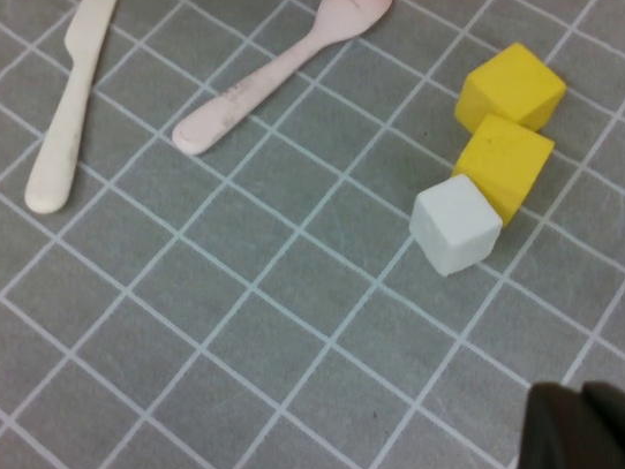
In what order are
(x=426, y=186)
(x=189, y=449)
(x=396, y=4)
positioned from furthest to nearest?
1. (x=396, y=4)
2. (x=426, y=186)
3. (x=189, y=449)

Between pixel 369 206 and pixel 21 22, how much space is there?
0.23 m

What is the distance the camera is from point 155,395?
13.02 inches

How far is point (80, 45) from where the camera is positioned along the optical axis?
40.7 cm

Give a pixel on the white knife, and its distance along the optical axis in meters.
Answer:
(75, 88), 0.396 meters

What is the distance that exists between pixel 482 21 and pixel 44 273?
28.7cm

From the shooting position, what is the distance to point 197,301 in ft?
1.15

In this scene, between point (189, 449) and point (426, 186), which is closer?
point (189, 449)

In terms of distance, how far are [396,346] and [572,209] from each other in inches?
5.00

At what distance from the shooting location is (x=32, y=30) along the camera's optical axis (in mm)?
413

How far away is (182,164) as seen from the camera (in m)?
0.38

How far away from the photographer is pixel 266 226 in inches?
14.40

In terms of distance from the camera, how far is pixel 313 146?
0.39m

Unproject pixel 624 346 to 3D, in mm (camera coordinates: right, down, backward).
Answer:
(155, 56, -352)

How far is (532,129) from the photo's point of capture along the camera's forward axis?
1.266 ft

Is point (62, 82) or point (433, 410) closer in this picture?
point (433, 410)

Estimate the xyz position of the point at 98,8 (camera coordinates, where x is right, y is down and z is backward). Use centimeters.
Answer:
(-12.7, -13.4, -41.8)

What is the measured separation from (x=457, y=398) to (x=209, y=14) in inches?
10.23
